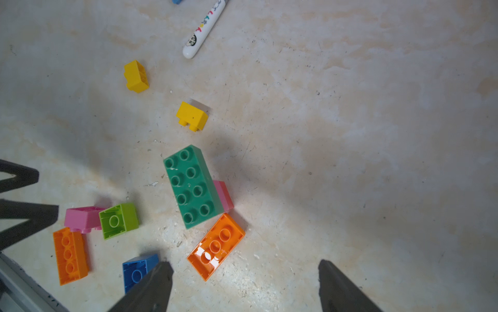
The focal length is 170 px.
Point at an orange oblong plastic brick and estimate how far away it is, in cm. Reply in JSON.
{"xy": [225, 234], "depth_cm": 19.2}
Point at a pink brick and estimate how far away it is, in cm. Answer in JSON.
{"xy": [82, 220], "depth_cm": 20.1}
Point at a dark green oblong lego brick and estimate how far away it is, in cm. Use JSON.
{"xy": [192, 185], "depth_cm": 15.4}
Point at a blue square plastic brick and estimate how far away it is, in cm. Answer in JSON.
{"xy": [137, 267], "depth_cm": 20.2}
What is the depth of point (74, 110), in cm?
25.7
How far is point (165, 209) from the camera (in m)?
0.216
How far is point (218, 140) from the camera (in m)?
0.213
